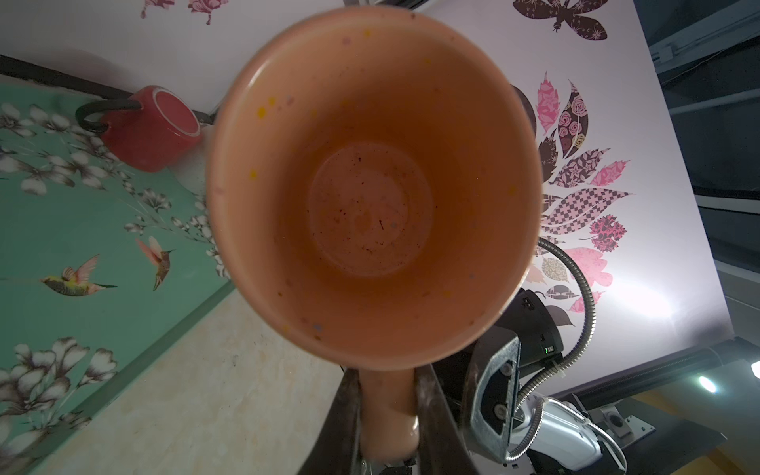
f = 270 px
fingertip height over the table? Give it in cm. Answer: About 31 centimetres.
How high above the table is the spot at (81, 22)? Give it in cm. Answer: About 5 centimetres.
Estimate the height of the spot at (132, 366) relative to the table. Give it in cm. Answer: About 0 centimetres.
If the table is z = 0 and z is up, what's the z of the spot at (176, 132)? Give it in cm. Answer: About 8 centimetres.
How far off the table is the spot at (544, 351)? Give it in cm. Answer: About 40 centimetres.
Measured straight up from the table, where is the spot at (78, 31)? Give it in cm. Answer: About 3 centimetres.
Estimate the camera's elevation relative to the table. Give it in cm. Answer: About 35 centimetres.
